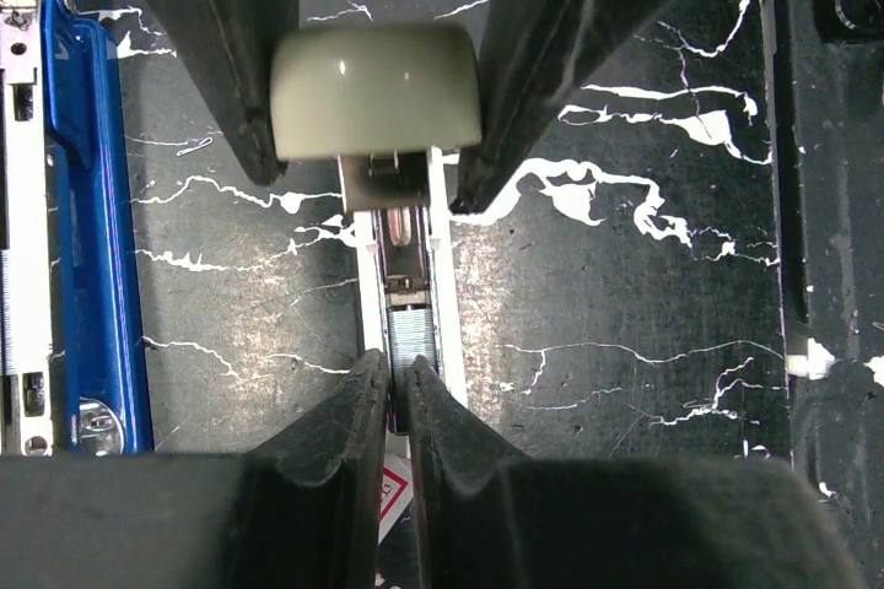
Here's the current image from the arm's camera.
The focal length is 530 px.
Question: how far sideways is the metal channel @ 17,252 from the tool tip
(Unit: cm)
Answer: 9.9 to the left

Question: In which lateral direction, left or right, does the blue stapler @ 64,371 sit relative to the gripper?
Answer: left

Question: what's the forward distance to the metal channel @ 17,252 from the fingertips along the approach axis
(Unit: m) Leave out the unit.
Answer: 0.015

